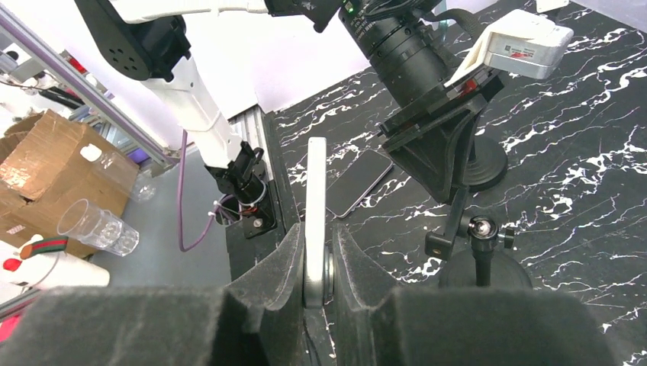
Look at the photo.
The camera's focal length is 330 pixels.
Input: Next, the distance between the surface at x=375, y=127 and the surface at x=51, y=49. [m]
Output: 0.695 m
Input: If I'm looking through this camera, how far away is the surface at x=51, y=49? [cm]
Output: 68.0 cm
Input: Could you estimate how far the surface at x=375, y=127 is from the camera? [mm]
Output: 697 mm
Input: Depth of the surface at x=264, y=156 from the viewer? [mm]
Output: 783 mm
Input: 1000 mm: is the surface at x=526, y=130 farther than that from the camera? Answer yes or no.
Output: no
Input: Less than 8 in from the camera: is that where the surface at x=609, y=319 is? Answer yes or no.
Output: no
